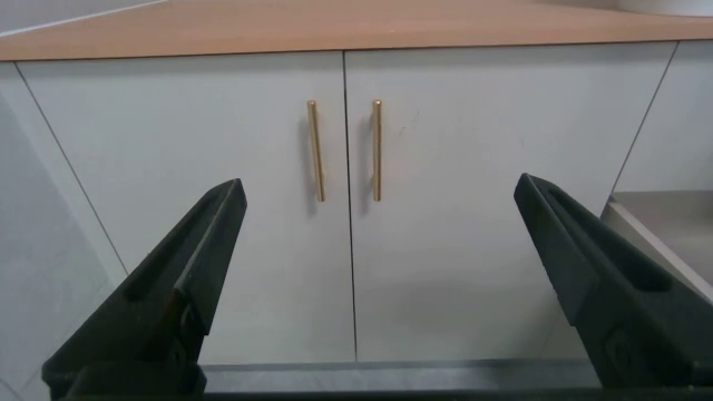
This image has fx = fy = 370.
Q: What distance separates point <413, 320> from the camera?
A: approx. 68.7 centimetres
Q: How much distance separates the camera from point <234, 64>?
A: approx. 41.6 centimetres
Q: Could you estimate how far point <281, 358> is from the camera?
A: approx. 76.2 centimetres
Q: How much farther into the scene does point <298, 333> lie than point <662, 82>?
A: approx. 27.1 centimetres
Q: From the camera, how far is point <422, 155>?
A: approx. 48.6 centimetres
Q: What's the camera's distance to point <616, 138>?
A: approx. 47.7 centimetres
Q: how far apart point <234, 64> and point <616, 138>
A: approx. 49.4 centimetres
